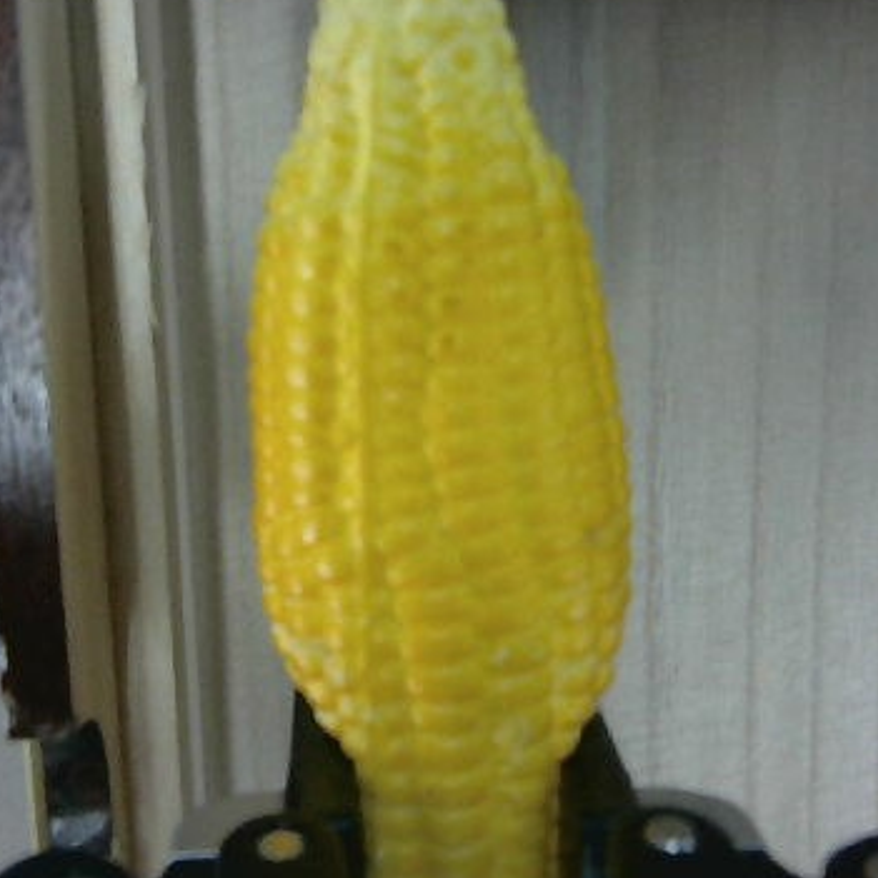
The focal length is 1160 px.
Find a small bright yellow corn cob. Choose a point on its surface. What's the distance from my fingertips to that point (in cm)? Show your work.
Where the fingertips would meet: pixel (439, 743), depth ≈ 16.0 cm
Small bright yellow corn cob: pixel (439, 466), depth ≈ 12.5 cm
Forward = object depth - fingertip depth = 12.5 - 16.0 = -3.5 cm
Right of the fingertips ≈ -0.3 cm
Down from the fingertips ≈ -4.2 cm
Straight-line distance = sqrt(forward^2 + right^2 + down^2) = sqrt((-3.5)^2 + (-0.3)^2 + (-4.2)^2) = 5.5 cm
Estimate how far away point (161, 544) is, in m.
0.185
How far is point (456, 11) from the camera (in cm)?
12.9
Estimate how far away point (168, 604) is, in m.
0.190
